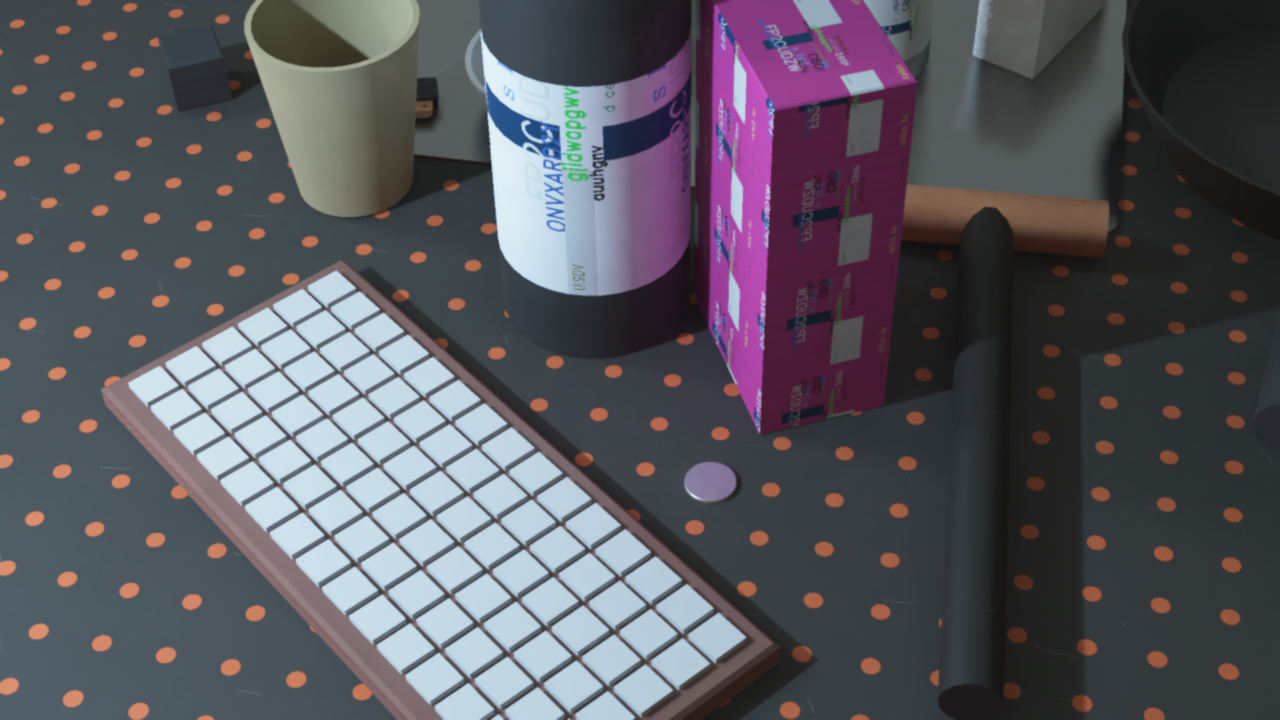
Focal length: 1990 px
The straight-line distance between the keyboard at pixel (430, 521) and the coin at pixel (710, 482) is 12.2 cm.
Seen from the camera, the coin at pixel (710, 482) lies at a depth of 85.4 cm.
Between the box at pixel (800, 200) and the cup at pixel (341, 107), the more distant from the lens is the cup.
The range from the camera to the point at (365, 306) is 91.3 cm.
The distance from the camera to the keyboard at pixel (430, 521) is 82.1 cm.
